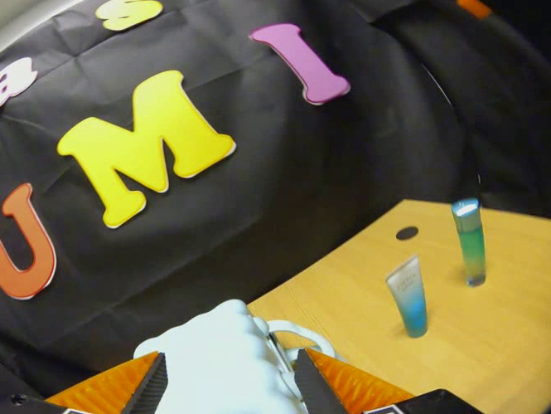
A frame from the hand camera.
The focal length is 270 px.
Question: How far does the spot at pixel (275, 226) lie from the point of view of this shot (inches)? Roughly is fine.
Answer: About 22 in

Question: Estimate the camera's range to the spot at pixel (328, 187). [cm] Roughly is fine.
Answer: About 59 cm

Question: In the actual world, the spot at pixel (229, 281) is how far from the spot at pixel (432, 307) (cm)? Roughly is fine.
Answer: About 41 cm

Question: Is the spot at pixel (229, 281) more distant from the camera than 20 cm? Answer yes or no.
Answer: Yes

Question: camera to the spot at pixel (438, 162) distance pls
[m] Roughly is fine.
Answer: About 0.63 m

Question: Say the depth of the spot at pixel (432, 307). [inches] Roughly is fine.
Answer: About 12 in

